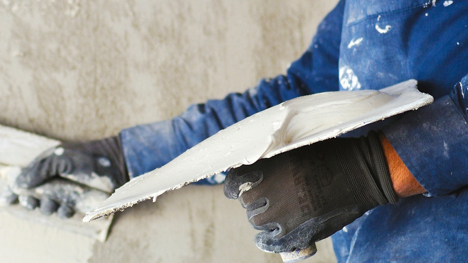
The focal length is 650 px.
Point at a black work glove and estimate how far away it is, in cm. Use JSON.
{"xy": [310, 191], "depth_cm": 68.2}
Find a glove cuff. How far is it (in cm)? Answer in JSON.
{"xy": [366, 169], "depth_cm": 69.2}
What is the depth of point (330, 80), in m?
0.991
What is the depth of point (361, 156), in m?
0.696
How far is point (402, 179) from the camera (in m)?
0.689
